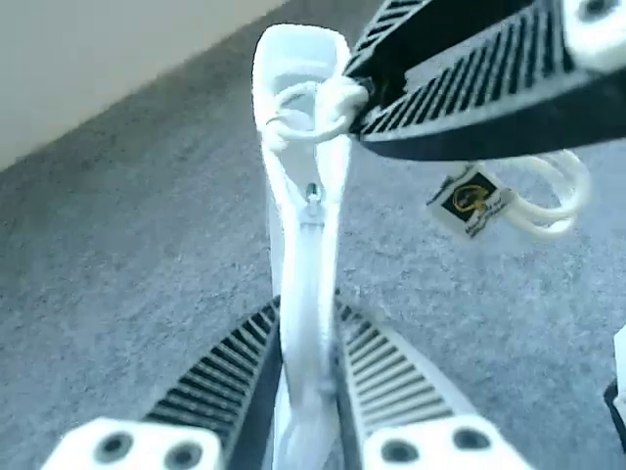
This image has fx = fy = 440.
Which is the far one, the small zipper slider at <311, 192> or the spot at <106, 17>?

The spot at <106, 17>, it's more distant.

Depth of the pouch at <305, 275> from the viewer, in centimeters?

Roughly 12.0cm from the viewpoint.

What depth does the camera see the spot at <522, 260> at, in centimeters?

About 34.0cm from the camera.

